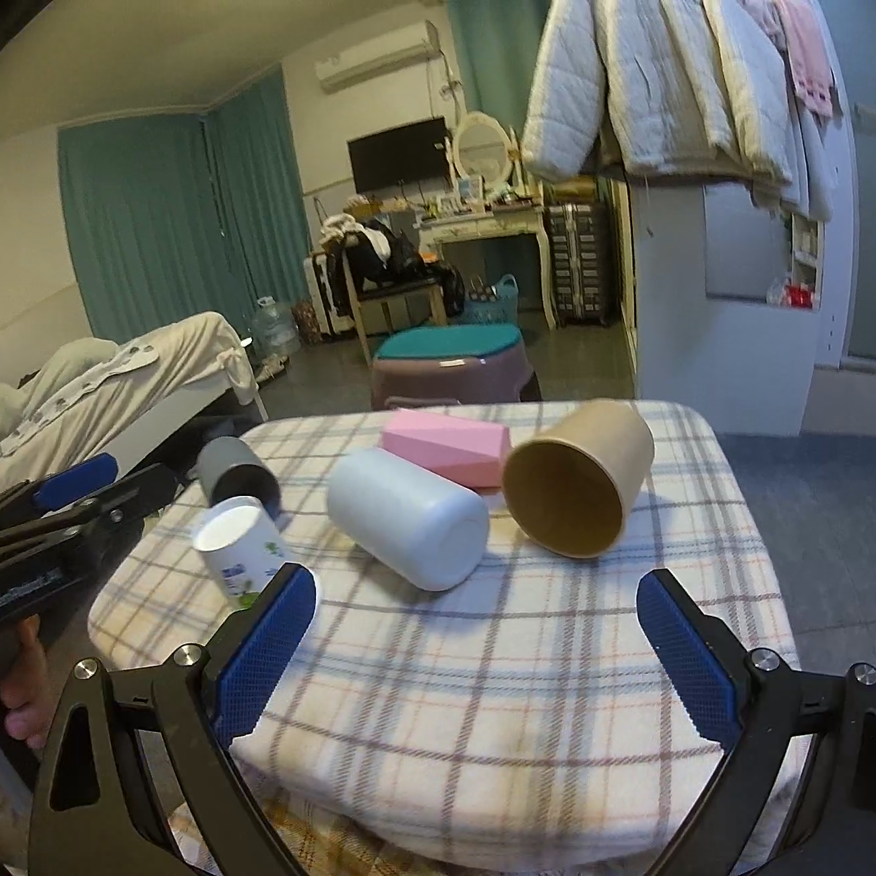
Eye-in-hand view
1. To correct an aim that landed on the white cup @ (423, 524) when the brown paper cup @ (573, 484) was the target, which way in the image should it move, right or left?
right
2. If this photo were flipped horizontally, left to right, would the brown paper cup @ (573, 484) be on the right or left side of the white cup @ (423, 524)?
left
